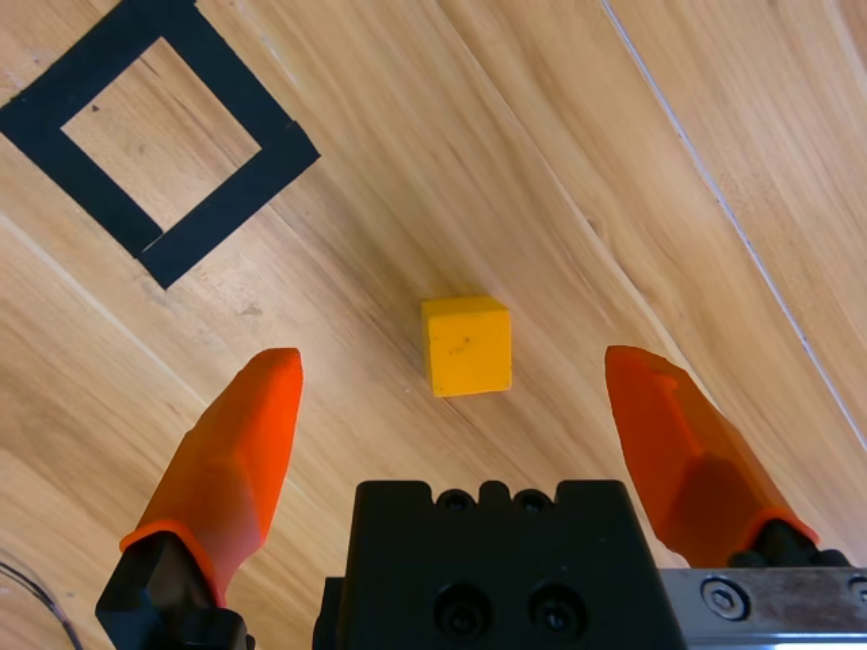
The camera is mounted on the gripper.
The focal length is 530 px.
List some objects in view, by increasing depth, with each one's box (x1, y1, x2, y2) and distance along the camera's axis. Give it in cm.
1. black tape square: [0, 0, 318, 288]; 23.5 cm
2. yellow cube: [421, 297, 512, 397]; 25.0 cm

